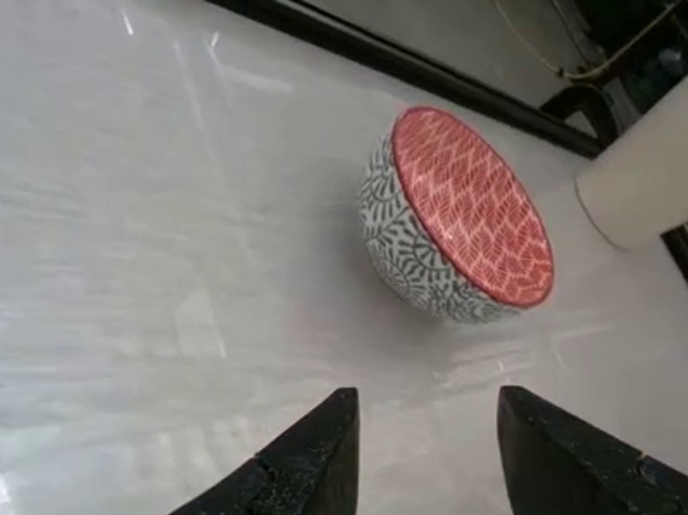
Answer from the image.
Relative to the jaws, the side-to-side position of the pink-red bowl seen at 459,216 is 1.5 inches to the right.
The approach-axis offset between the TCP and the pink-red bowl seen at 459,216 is 9.8 inches.
